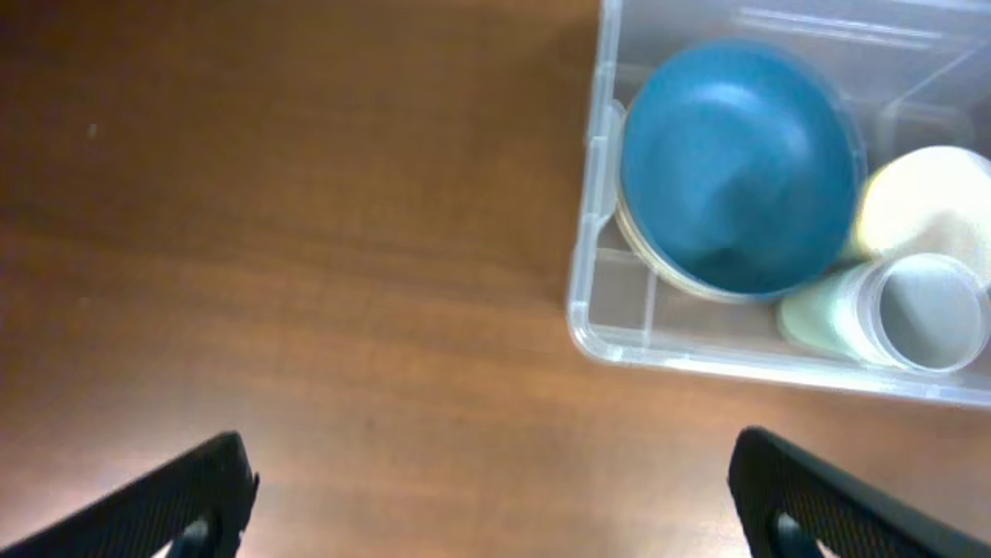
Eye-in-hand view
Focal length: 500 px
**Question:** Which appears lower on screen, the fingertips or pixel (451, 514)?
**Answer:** pixel (451, 514)

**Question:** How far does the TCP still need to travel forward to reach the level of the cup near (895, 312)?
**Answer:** about 9.2 in

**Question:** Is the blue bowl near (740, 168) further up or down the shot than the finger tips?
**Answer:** up

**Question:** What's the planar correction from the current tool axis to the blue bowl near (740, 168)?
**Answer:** right by 8.4 in, down by 1.3 in

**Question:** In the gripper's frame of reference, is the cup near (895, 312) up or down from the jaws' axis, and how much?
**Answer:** down by 4.0 in

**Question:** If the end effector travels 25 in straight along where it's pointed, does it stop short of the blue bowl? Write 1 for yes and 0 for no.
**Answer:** 0

